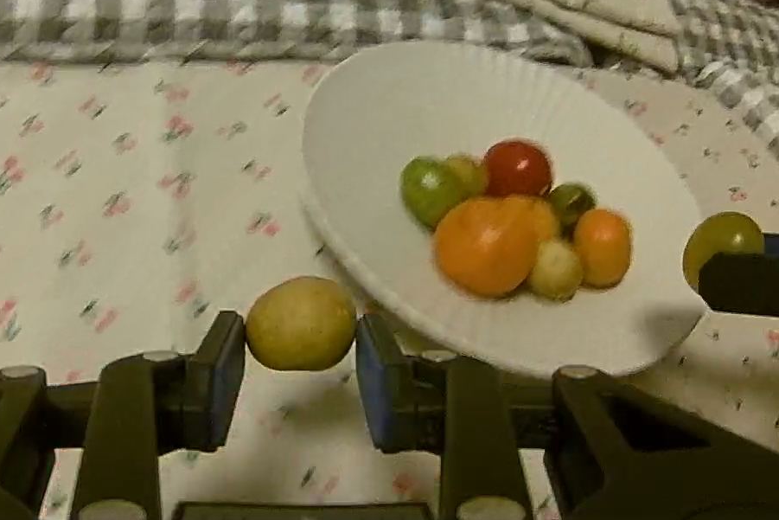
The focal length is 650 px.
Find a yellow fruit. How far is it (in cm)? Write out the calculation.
Location: (302, 322)
Edge pixels: (300, 277), (300, 369)
Size in the image = 369 - 277 = 92 px
Physical size: about 2.2 cm
Distance from the camera = focal length * physical size / size in the image = 650 * 2.2 / 92 = 15.5 cm
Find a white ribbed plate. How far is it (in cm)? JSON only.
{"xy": [393, 104], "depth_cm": 32.6}
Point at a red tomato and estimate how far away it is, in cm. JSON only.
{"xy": [518, 166], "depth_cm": 29.8}
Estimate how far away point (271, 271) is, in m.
0.268
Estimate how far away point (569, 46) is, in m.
0.407
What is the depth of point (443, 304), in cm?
23.7
